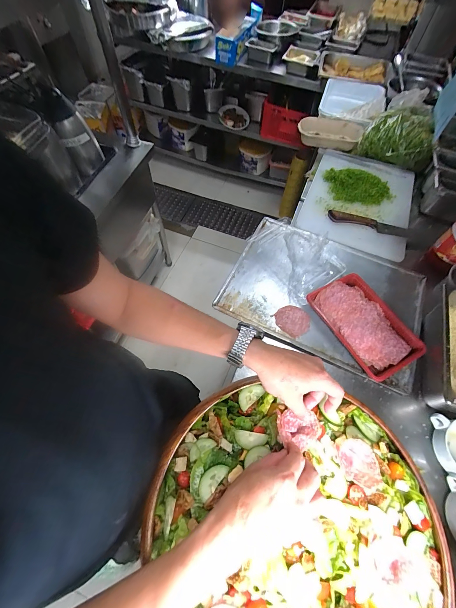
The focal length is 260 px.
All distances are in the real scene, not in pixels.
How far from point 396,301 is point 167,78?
6.403 feet

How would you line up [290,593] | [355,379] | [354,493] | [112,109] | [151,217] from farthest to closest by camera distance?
[112,109]
[151,217]
[355,379]
[354,493]
[290,593]

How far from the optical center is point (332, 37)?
4.634 ft

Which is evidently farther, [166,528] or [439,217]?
[439,217]

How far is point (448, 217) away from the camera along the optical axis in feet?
2.50

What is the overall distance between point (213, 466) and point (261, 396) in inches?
4.62

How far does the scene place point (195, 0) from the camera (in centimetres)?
156.6

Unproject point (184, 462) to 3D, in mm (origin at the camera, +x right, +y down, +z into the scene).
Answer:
(-61, 220, 361)

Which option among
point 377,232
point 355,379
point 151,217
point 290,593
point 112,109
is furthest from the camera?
point 112,109

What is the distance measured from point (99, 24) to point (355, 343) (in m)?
1.16

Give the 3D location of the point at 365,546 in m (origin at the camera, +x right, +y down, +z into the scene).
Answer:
(0.165, 0.290, 0.311)

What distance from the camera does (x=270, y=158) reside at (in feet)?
6.59

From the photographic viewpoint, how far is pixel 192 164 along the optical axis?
215.8 centimetres

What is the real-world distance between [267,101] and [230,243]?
92.8cm

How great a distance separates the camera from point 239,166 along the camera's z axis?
2.01 metres

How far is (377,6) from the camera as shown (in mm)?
1320

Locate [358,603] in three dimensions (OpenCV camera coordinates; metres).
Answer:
(0.147, 0.338, 0.294)

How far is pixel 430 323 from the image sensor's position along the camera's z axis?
1.934ft

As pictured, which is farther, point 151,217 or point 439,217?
point 151,217

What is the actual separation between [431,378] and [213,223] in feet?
5.86

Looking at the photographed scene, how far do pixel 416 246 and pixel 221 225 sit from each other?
56.08 inches

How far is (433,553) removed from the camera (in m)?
0.33

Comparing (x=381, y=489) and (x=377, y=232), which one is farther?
(x=377, y=232)
